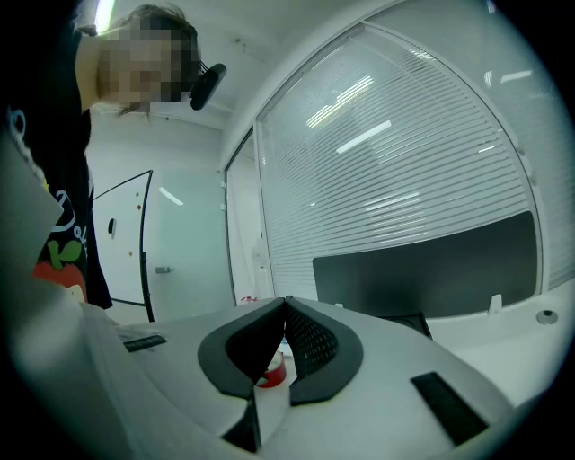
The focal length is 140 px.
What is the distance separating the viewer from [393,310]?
31.5 centimetres

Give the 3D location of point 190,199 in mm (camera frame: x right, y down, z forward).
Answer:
(-1086, -330, 1291)

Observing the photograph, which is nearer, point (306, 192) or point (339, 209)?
point (339, 209)

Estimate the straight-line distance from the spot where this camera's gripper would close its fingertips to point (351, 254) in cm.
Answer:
39.2

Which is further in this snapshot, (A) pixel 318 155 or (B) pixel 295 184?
(B) pixel 295 184

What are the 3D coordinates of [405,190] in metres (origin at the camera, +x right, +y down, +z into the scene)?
(0.356, -0.115, 0.330)

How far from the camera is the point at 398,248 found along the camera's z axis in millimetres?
320

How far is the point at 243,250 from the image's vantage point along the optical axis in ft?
4.16

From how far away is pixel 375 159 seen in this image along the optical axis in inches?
15.45

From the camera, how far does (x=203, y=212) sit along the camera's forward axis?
4.441 feet

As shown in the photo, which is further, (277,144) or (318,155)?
(277,144)

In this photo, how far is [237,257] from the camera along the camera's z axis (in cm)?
134.2

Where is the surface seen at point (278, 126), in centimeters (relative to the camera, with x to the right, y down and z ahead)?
(-7.1, -70.1, 79.7)

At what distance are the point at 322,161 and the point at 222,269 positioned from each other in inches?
54.30

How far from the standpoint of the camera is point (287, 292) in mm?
702

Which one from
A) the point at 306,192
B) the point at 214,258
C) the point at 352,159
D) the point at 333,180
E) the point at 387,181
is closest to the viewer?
the point at 387,181

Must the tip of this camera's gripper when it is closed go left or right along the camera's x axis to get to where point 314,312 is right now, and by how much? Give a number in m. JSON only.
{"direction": "right", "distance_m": 0.024}

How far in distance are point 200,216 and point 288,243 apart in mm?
1166

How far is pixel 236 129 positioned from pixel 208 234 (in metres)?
1.21

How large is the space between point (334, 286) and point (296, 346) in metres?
0.44

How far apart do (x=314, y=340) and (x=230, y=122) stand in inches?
87.89

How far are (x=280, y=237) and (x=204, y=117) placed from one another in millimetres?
2204

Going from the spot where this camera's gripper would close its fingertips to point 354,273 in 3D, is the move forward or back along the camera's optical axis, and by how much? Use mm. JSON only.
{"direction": "forward", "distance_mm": 312}

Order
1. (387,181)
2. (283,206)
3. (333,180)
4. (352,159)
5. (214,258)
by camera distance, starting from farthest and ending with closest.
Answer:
(214,258)
(283,206)
(333,180)
(352,159)
(387,181)

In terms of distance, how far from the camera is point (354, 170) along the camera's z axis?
1.476 feet

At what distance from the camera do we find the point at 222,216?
1.47 meters

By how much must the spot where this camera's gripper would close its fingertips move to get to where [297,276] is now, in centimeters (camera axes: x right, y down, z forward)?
(5.4, 18.3, 54.6)
